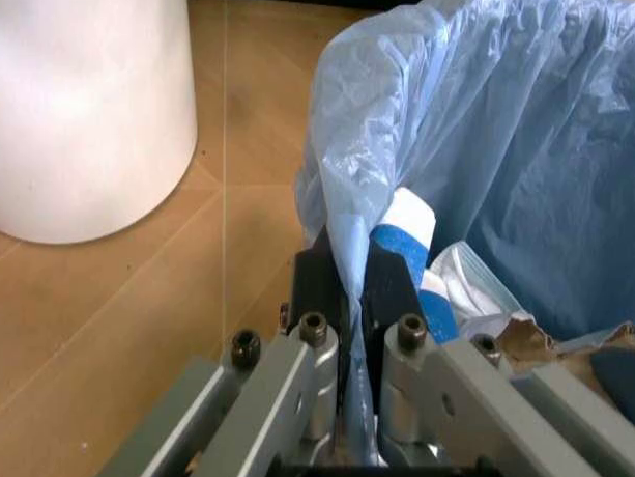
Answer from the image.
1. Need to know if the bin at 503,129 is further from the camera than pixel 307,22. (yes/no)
no
